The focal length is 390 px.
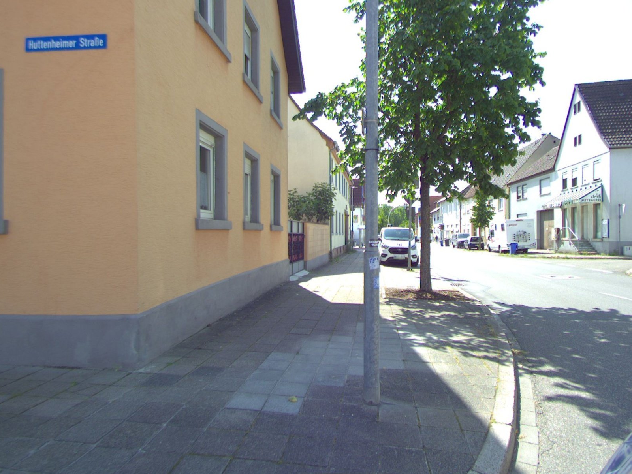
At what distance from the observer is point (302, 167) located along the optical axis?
2195 centimetres

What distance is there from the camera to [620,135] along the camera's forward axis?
24.9m

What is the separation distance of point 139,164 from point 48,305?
5.48 feet

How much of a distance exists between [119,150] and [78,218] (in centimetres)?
80

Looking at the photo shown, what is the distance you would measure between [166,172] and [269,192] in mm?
5061

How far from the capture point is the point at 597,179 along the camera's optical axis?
2663 centimetres

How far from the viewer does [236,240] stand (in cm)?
728

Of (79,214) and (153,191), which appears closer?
(79,214)

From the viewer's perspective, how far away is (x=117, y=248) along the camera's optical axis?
4131 millimetres

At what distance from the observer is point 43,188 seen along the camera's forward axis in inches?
165

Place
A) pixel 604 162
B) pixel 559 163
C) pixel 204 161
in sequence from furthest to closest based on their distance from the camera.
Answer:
pixel 559 163 → pixel 604 162 → pixel 204 161

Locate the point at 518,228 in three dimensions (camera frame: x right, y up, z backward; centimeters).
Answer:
(1655, 64, -3122)

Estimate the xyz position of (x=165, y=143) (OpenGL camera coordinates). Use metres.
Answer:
(-1.77, 1.07, -4.71)

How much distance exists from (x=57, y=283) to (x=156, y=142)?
1752 mm

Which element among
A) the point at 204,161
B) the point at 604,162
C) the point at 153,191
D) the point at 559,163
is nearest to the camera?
the point at 153,191

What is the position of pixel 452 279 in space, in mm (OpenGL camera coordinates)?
(4821, -1438, -13609)

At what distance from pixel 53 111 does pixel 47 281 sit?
1.69 m

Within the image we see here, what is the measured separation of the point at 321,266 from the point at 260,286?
940cm

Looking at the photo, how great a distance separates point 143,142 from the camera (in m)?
4.22

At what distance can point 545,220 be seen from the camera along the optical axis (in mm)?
36182

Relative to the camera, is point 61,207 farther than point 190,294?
No

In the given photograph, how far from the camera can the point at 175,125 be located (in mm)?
4972

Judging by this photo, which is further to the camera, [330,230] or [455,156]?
[330,230]
